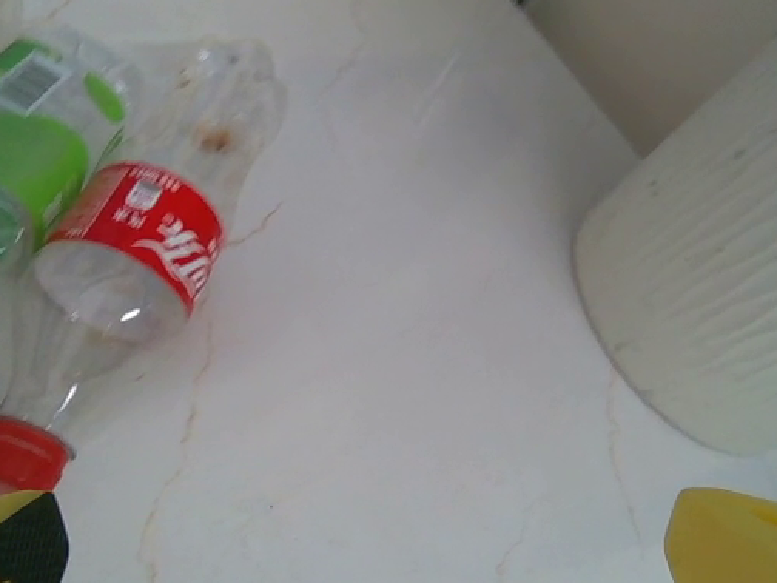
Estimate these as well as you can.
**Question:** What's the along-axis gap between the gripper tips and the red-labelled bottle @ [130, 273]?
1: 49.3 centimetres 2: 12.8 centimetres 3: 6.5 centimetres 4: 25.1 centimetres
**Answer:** 2

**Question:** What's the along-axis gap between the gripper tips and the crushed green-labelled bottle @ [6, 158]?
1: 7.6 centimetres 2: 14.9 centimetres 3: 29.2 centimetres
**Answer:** 2

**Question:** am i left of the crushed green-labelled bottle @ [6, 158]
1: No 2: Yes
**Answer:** 1

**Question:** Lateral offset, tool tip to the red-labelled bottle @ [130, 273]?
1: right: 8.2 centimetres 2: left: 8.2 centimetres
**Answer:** 2

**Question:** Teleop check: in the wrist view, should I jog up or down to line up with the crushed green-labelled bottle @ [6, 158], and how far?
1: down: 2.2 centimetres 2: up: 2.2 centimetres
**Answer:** 2

